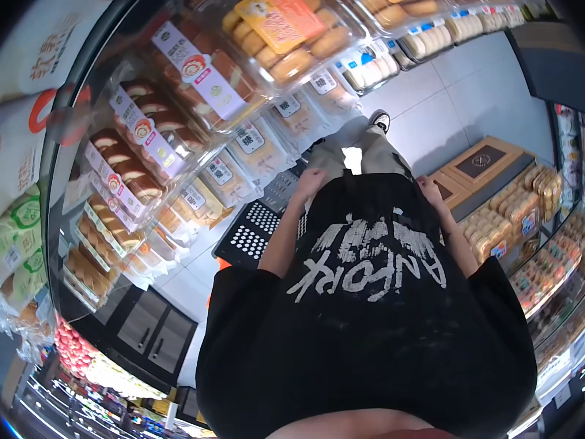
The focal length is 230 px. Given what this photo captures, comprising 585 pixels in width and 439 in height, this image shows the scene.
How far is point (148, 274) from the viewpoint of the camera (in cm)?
77.7

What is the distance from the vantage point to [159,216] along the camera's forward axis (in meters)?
0.74

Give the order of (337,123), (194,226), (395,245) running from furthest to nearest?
(194,226), (337,123), (395,245)

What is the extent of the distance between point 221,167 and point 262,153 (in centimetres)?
11.3

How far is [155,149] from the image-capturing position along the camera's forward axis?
10.62 inches

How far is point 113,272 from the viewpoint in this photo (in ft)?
1.88

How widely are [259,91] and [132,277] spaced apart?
0.93 m

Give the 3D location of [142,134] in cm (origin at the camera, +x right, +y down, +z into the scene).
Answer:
(-21.5, -12.5, 25.3)

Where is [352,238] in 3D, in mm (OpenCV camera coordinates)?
(88, 27, 323)

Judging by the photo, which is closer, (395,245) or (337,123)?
(395,245)

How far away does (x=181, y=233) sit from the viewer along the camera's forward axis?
75.5 cm

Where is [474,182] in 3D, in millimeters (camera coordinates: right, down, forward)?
(899, -195, 829)

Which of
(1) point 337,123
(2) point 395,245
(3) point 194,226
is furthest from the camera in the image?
(3) point 194,226

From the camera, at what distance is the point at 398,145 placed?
3.735ft

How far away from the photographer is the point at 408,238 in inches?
11.78

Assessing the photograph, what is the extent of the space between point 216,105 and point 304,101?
1.104 feet

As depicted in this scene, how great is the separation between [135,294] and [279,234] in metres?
1.77

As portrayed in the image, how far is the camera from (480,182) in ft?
2.61

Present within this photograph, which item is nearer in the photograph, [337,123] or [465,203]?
[337,123]

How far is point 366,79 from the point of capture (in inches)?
18.41

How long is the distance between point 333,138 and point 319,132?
63.7cm

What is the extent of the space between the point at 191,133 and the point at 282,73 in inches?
6.26
